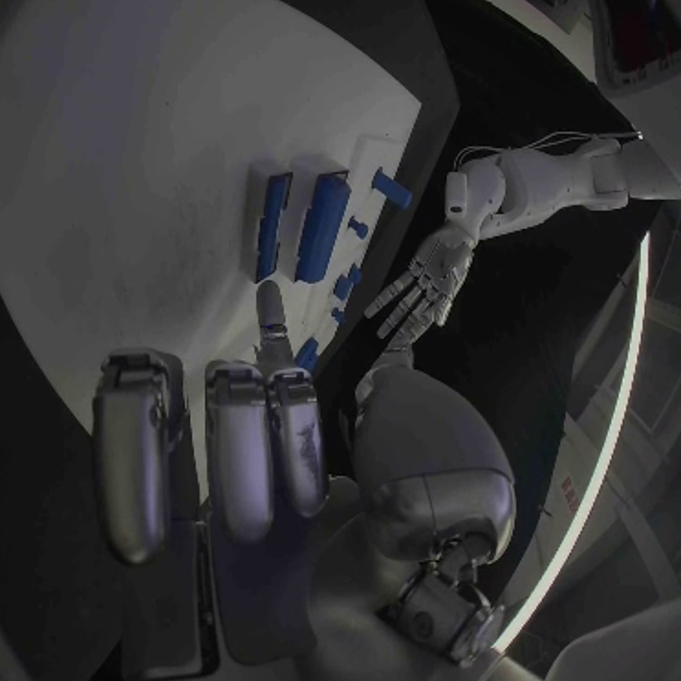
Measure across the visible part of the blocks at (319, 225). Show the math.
True span ~ 2.4 cm
Opposite edges: (304, 221), (337, 231)
Span in pixels = sqrt((337 - 304)**2 + (231 - 221)**2) = 34 px
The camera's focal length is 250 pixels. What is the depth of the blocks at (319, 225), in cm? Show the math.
Distance = focal length * true span / span in pixels = 250 * 2.4 / 34 = 17.6 cm
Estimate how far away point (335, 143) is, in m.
0.178
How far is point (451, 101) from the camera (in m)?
0.403
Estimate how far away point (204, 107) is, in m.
0.081
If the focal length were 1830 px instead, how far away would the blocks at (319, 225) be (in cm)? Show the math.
Distance = focal length * true span / span in pixels = 1830 * 2.4 / 34 = 129.2 cm
